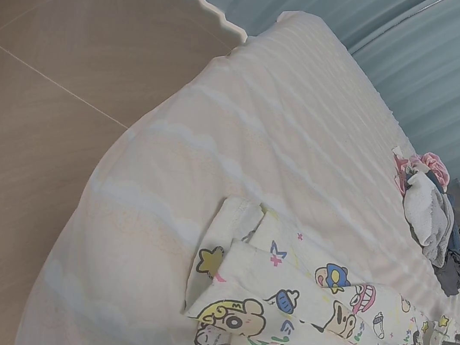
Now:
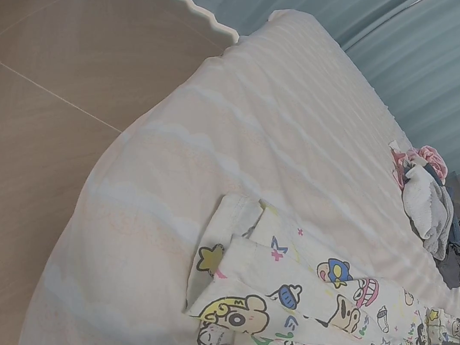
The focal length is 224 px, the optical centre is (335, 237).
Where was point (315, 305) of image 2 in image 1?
[311, 310]
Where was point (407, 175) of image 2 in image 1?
[409, 181]
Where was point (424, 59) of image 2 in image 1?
[430, 65]
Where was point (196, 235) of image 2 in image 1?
[197, 237]
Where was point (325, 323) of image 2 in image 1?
[321, 328]
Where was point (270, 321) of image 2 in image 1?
[267, 325]
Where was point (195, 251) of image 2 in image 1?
[195, 253]
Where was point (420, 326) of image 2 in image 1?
[415, 333]
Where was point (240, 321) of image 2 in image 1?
[237, 323]
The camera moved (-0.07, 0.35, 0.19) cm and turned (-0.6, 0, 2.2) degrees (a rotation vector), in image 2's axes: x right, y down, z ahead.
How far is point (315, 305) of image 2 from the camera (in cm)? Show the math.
In image 1: (311, 310)
Lens distortion: small
Corrected for the turn = (311, 310) rotated by (0.6, 0, -2.2) degrees = (314, 308)
Disparity in y = 308 − 305 = 3 px, too small to triangulate
Depth by eye ≈ 15.6 cm
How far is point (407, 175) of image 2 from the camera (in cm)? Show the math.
In image 1: (409, 181)
Lens distortion: small
Corrected for the turn = (409, 181) rotated by (0.6, 0, -2.2) degrees = (407, 176)
Disparity in y = 176 − 175 = 1 px, too small to triangulate
Depth by eye ≈ 61.1 cm
